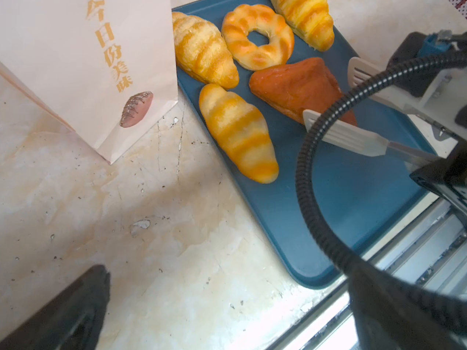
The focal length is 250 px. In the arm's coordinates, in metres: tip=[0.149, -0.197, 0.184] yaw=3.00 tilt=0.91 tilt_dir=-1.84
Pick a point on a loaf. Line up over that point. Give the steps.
Loaf: pixel (236, 125)
Going straight down, the gripper lands at: (197, 270)
Error right in the image ≈ 0.034 m
Error up in the image ≈ 0.136 m
Image right, in the arm's axes = (cos(yaw), sin(yaw)) = (cos(3.00), sin(3.00)) = (-0.990, 0.141)
Image up, in the arm's axes = (-sin(yaw), cos(yaw)) = (-0.141, -0.990)
Move = error right × image right + error up × image up = 0.034 × (-0.990, 0.141) + 0.136 × (-0.141, -0.990) = (-0.053, -0.130) m
Goal = tip + move = (0.149, -0.197) + (-0.053, -0.130) = (0.096, -0.327) m
Distance to move = √((-0.053)² + (-0.130)²) = 0.140 m
Lined up before the move (within 0.02 m)? 0.140 ≥ 0.02, so no
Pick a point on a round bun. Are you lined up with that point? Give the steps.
Round bun: pixel (251, 18)
Going straight down, the gripper lands at: (197, 270)
Error right in the image ≈ 0.060 m
Error up in the image ≈ 0.301 m
Image right, in the arm's axes = (cos(yaw), sin(yaw)) = (cos(3.00), sin(3.00)) = (-0.990, 0.141)
Image up, in the arm's axes = (-sin(yaw), cos(yaw)) = (-0.141, -0.990)
Move = error right × image right + error up × image up = 0.060 × (-0.990, 0.141) + 0.301 × (-0.141, -0.990) = (-0.102, -0.290) m
Goal = tip + move = (0.149, -0.197) + (-0.102, -0.290) = (0.047, -0.487) m
Distance to move = √((-0.102)² + (-0.290)²) = 0.307 m
Lined up (within 0.02 m)? 0.307 ≥ 0.02, so no
